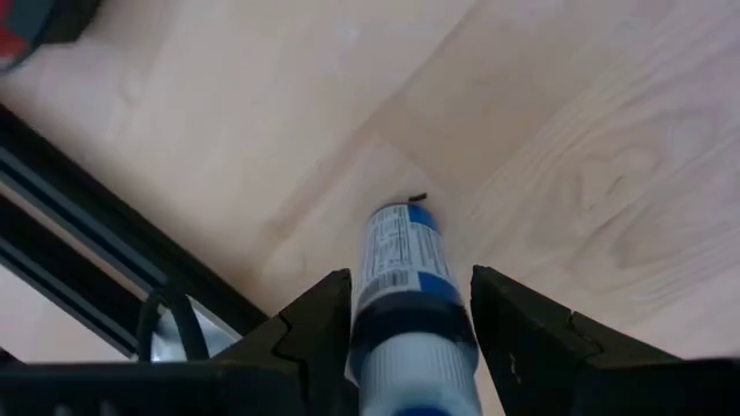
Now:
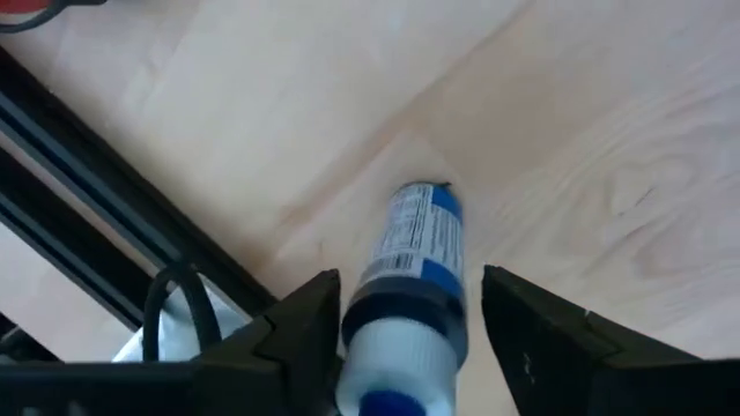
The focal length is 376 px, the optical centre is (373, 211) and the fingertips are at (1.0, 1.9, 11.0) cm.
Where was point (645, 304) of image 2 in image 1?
[626, 293]
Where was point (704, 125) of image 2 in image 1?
[661, 113]
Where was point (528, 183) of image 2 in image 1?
[499, 182]
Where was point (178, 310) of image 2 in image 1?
[169, 332]
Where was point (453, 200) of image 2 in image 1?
[429, 214]
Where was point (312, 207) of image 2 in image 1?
[292, 222]
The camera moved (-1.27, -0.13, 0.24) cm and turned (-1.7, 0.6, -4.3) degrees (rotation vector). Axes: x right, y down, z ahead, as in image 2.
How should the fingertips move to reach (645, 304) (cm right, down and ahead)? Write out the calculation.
Match in image 1: (626, 293)
Lens distortion: small
Corrected for the turn = (626, 293) rotated by (1.7, -0.6, 4.3) degrees = (612, 299)
Parallax in x = 612 − 645 = -33 px
Pixels from centre = 612 − 373 = 239 px
Depth = (focal length × move right − pixels from centre × move ahead) ÷ parallax = (376 × (-1.27) − 239 × 0.24) ÷ (-33) = (-477.52 − 57.36) ÷ (-33) = -534.88 ÷ (-33) = 16.2 cm
Right of the camera ≈ 11.9 cm
Down from the camera ≈ 4.1 cm
From the fingertips = (right, down, depth) − fingertips = (11.9, 4.1, 16.2) − (1.0, 1.9, 11.0) = (10.9, 2.2, 5.2) cm
Between the fingers? no
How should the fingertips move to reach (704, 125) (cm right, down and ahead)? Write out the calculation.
Match in image 1: (661, 113)
Lens distortion: small
Corrected for the turn = (661, 113) rotated by (1.7, -0.6, 4.3) degrees = (664, 124)
Parallax in x = 664 − 704 = -40 px
Pixels from centre = 664 − 373 = 291 px
Depth = (focal length × move right − pixels from centre × move ahead) ÷ parallax = (376 × (-1.27) − 291 × 0.24) ÷ (-40) = (-477.52 − 69.84) ÷ (-40) = -547.36 ÷ (-40) = 13.7 cm
Right of the camera ≈ 12.3 cm
Down from the camera ≈ -3.2 cm
From the fingertips = (right, down, depth) − fingertips = (12.3, -3.2, 13.7) − (1.0, 1.9, 11.0) = (11.3, -5.1, 2.7) cm
Between the fingers? no
